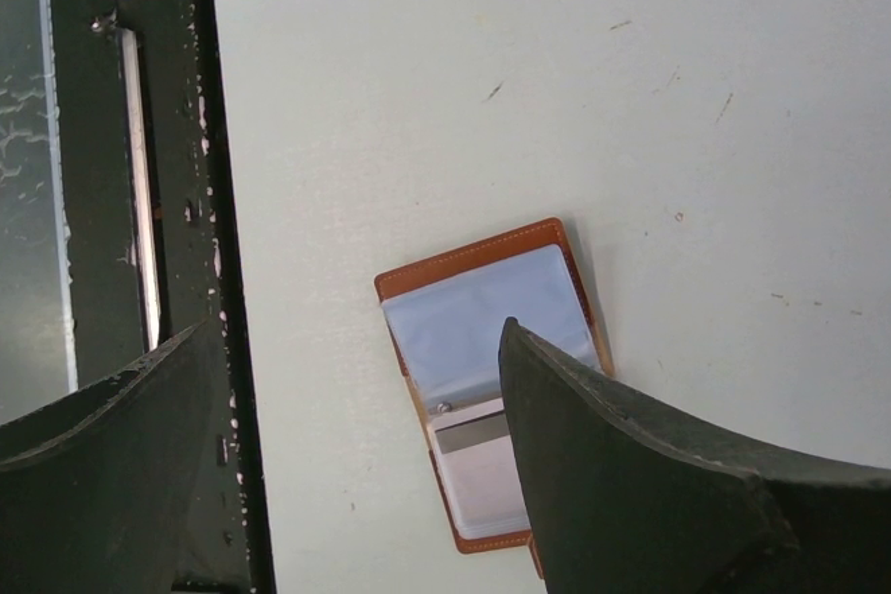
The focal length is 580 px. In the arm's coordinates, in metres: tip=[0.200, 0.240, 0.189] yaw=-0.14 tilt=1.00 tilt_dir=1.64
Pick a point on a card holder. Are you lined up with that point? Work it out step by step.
Card holder: pixel (451, 297)
Where the gripper would land if it went straight down: (454, 326)
Error right in the image: about -0.001 m
Error up in the image: about 0.016 m
Image right, in the arm's axes = (cos(yaw), sin(yaw)) = (cos(-0.14), sin(-0.14)) = (0.990, -0.140)
Image up, in the arm's axes = (-sin(yaw), cos(yaw)) = (0.140, 0.990)
Move = error right * image right + error up * image up = -0.001 * (0.990, -0.140) + 0.016 * (0.140, 0.990) = (0.001, 0.016) m
Goal = tip + move = (0.200, 0.240) + (0.001, 0.016) = (0.201, 0.256) m
Distance to move = sqrt(0.001^2 + 0.016^2) = 0.016 m
Lined up (within 0.02 m)? 0.016 < 0.02, so yes
